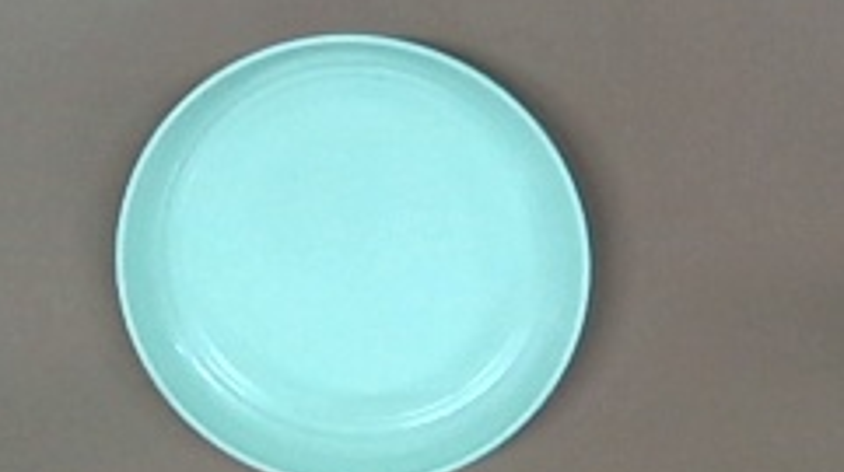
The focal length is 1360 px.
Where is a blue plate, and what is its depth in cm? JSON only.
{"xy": [355, 246], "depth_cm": 58.8}
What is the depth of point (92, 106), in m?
0.58
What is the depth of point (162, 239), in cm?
58.2
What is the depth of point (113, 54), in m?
0.58
